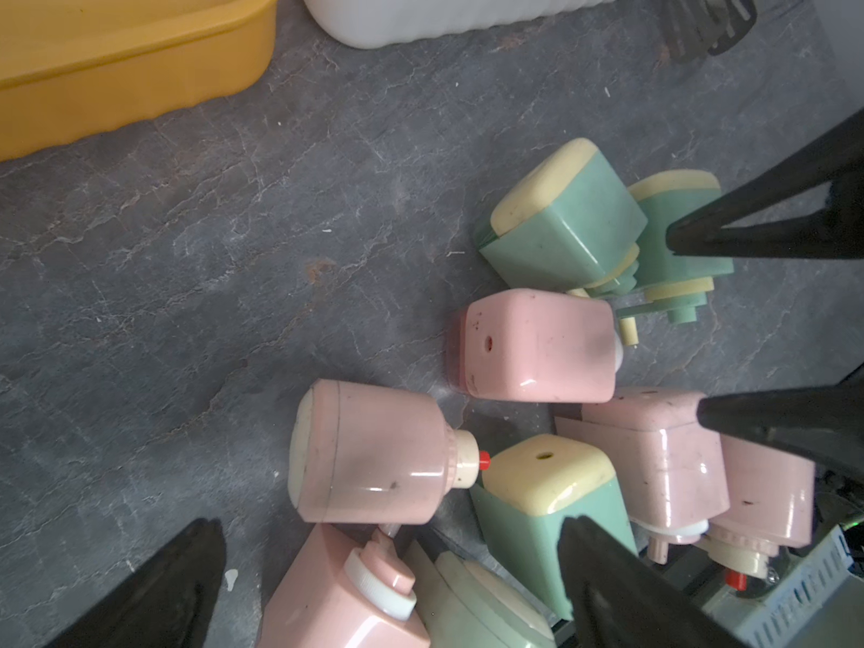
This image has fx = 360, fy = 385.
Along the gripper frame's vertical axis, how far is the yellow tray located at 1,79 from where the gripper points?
Moving 10.5 cm up aligns it.

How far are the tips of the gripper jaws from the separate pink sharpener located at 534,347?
Distance is 11.5 cm.

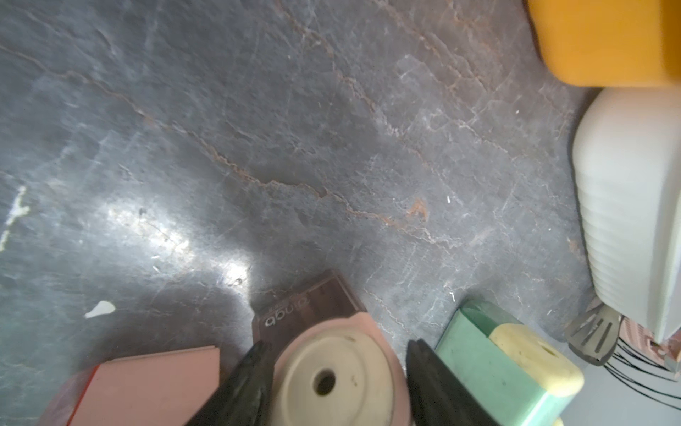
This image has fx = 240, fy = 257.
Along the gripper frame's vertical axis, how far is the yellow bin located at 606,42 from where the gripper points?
Moving 10.5 cm up aligns it.

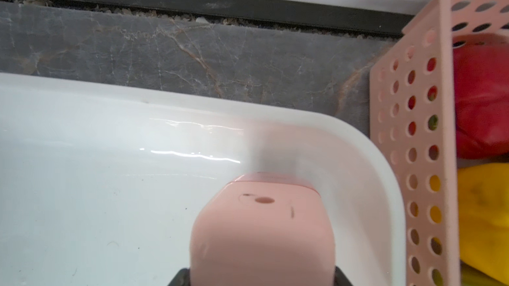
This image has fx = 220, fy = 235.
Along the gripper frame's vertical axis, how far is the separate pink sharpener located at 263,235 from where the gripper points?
Moving 3.4 cm up aligns it.

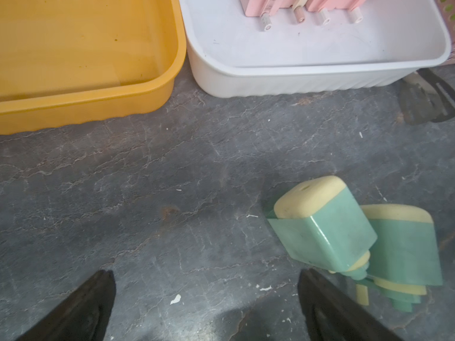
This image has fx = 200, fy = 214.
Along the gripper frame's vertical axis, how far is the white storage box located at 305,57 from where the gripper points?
Moving 8.8 cm up aligns it.

